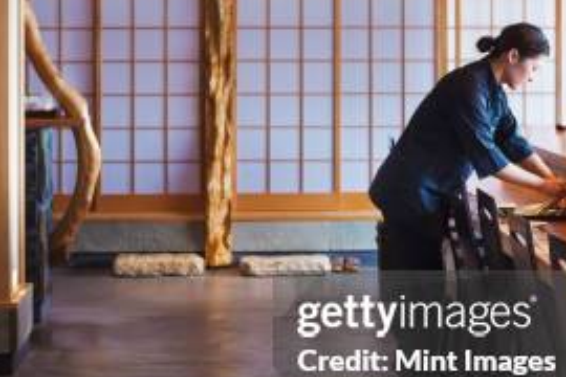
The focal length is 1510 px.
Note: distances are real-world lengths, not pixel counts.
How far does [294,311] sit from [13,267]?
73.4 inches

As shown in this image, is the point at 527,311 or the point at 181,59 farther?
the point at 181,59

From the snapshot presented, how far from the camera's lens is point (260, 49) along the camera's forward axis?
9.63 metres

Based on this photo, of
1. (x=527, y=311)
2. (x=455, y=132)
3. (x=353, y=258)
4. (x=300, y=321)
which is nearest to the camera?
(x=527, y=311)

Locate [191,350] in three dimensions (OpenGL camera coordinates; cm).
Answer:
(-39, -69, -644)

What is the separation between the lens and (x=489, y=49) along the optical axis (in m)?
5.79

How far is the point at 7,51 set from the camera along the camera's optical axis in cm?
599

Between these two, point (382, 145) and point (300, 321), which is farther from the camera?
point (382, 145)

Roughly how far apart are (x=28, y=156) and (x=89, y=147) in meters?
1.04

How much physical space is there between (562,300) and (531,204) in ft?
8.13

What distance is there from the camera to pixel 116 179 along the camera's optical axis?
9.57 meters

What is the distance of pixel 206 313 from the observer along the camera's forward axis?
7.46 metres

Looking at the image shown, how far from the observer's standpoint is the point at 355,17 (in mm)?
9635

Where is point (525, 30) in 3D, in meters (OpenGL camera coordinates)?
(0.85, 0.56, -5.45)

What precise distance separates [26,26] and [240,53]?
2.81 meters

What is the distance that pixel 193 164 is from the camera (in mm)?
9572

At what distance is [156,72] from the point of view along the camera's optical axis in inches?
374

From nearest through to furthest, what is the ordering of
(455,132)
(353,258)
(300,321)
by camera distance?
(455,132) < (300,321) < (353,258)

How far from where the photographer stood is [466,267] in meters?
5.10

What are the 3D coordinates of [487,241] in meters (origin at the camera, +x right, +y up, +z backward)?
(0.63, -0.17, -4.76)

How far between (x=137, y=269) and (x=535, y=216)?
360 cm

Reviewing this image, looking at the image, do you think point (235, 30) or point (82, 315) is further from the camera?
point (235, 30)

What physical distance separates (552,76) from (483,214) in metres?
5.23
